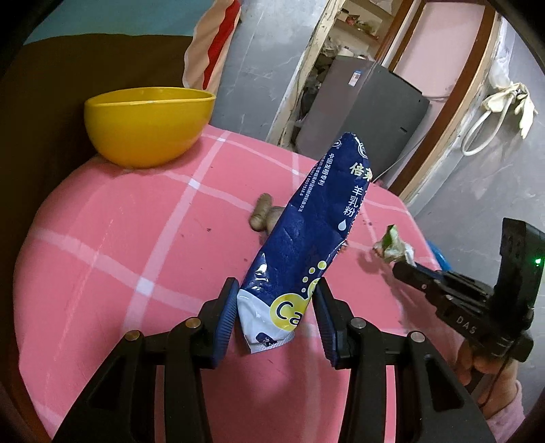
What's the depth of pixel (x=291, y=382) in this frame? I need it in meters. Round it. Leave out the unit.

0.09

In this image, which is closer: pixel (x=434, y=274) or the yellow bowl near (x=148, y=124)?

yellow bowl near (x=148, y=124)

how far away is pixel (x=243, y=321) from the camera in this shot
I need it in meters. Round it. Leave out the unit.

0.10

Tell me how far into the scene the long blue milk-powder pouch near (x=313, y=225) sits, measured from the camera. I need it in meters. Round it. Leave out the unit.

0.12

